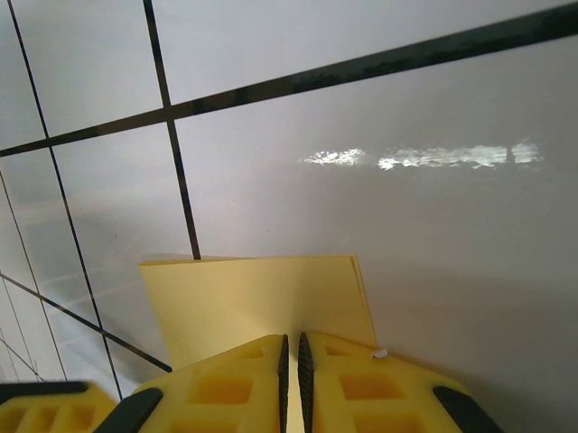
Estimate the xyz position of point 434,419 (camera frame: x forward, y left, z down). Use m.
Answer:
(0.054, -0.023, 0.031)

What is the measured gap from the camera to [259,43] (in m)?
0.077

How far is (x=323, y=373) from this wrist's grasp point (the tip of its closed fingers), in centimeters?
2.6

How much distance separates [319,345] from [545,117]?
6.0cm

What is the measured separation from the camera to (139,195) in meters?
0.126

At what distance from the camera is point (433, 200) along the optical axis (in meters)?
0.063

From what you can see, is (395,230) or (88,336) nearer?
(395,230)

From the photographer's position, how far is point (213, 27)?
84 millimetres

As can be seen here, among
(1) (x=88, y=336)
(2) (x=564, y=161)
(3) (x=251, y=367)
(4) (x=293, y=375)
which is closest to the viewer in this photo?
(2) (x=564, y=161)

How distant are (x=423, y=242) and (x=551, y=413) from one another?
0.036 meters

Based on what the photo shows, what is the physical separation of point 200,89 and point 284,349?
6.8 cm

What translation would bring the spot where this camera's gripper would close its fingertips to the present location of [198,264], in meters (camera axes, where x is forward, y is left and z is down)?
(0.021, 0.031, -0.020)

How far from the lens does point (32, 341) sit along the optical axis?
1.015ft

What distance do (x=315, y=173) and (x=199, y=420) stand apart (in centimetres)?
5.1

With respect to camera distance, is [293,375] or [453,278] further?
[293,375]

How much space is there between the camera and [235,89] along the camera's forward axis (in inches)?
3.35

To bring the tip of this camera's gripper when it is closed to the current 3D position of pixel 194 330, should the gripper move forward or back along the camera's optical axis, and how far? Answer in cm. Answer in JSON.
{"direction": "forward", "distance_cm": 3.4}

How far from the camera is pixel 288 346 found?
0.091 metres

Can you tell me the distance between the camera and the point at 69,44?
0.129 m

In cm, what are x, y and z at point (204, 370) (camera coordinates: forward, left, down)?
(7.0, 1.7, 3.0)

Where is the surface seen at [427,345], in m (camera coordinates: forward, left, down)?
(0.071, -0.028, 0.025)

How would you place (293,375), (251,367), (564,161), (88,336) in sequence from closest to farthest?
(564,161), (251,367), (293,375), (88,336)

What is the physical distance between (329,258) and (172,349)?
0.093 m

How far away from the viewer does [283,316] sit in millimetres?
95

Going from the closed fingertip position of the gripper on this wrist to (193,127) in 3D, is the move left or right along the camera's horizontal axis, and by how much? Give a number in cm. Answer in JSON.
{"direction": "left", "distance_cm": 2.8}

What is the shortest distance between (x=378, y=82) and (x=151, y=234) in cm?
9.8

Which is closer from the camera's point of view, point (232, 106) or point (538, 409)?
point (538, 409)
